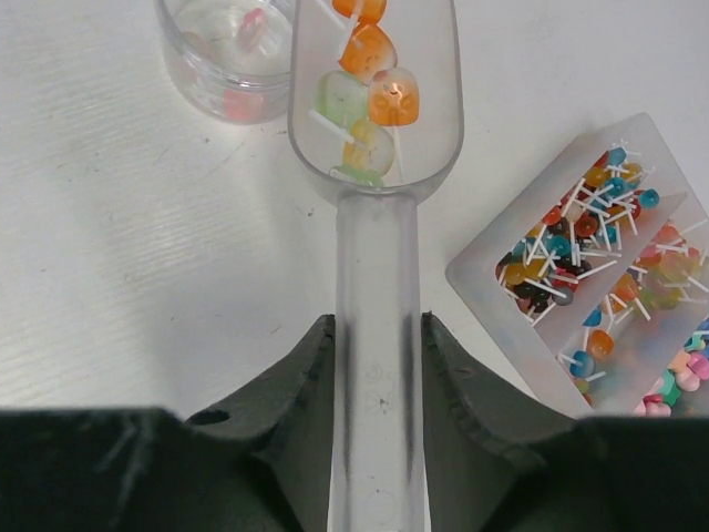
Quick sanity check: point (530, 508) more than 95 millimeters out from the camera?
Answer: no
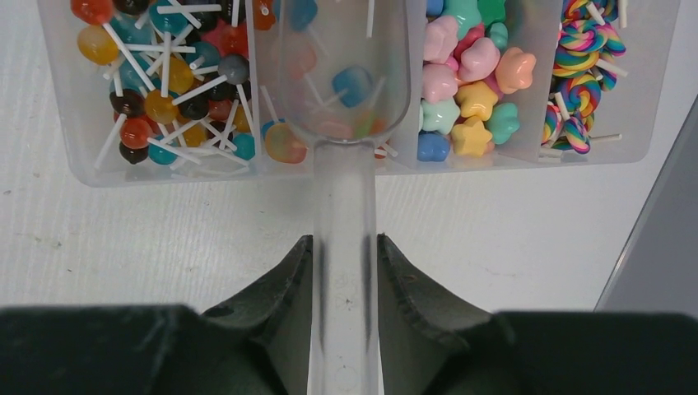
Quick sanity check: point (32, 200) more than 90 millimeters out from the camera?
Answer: yes
